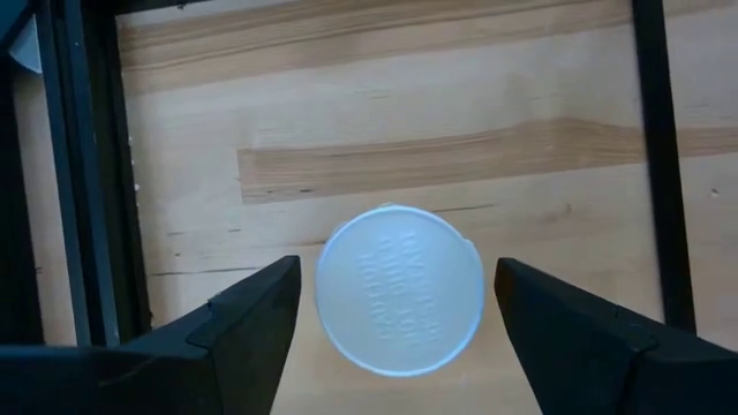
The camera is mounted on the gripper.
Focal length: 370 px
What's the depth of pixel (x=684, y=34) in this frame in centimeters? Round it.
Around 16 centimetres.
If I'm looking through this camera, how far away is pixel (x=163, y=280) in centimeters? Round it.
Around 18 centimetres.
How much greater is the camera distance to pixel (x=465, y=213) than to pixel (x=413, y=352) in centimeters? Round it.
Around 7 centimetres.
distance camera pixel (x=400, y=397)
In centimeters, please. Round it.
Around 18 centimetres.
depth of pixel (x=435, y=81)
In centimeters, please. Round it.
Around 17 centimetres.
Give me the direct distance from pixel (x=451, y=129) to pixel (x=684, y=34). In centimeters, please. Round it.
Around 11 centimetres.
